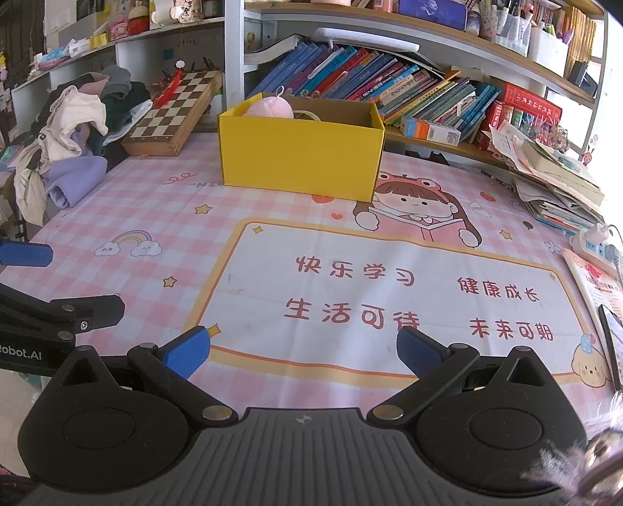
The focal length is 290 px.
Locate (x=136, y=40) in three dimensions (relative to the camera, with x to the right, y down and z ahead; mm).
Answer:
(-524, -697, 616)

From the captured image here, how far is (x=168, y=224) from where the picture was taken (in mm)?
370

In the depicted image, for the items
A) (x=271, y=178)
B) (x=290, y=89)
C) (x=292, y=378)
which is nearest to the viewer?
(x=292, y=378)

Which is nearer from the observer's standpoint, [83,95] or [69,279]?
[69,279]

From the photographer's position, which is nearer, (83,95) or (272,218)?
(272,218)

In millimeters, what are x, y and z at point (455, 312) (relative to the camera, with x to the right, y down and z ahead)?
(168, 59, 282)

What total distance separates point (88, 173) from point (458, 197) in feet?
2.281

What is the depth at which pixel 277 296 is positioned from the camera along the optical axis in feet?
0.951

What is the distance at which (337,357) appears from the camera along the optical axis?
9.50 inches

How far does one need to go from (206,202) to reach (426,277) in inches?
12.73

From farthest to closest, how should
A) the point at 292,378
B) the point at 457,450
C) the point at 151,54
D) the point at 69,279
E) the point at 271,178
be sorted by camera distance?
the point at 151,54
the point at 271,178
the point at 69,279
the point at 292,378
the point at 457,450

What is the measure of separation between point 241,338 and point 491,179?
0.664 metres

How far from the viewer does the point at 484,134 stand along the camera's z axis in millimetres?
604

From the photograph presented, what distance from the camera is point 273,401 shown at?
209 mm

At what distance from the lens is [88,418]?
4.1cm

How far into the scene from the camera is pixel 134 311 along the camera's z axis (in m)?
0.260

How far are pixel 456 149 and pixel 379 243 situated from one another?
43.6 centimetres

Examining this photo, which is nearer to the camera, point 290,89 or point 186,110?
point 186,110

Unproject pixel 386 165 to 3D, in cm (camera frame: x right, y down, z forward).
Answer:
(17.7, -19.3, 55.9)

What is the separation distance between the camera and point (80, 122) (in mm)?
408

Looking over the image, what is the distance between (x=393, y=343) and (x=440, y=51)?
0.834 meters

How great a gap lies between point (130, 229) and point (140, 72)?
0.731 metres

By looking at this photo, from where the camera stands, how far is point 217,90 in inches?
24.99
